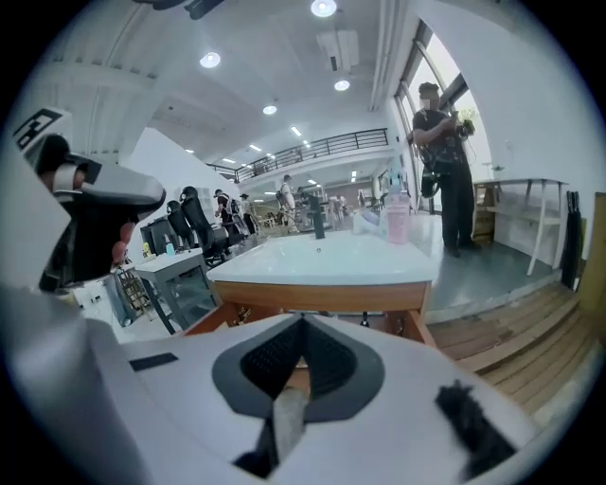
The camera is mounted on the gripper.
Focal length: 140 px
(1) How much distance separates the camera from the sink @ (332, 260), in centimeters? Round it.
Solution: 34 cm
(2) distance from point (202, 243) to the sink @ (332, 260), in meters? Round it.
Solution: 1.60 m
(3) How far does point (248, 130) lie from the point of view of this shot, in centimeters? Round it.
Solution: 548 cm
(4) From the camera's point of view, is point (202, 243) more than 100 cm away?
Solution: yes
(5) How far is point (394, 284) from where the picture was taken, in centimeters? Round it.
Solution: 24 cm
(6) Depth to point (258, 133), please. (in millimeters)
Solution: 5653 mm
